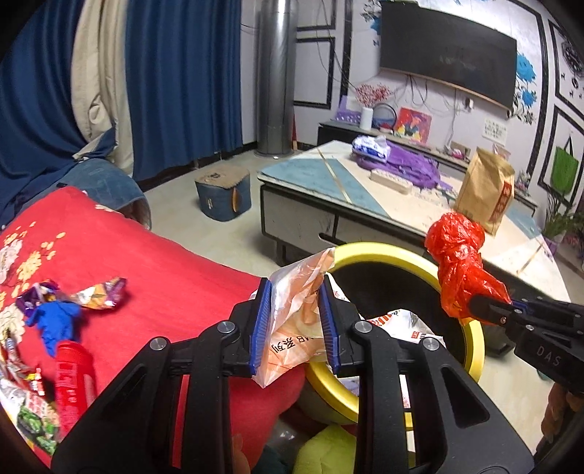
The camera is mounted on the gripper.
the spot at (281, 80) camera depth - 71 in
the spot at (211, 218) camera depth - 51 in
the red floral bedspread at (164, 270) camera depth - 8 in
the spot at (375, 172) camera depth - 30 in
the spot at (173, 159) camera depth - 66 in
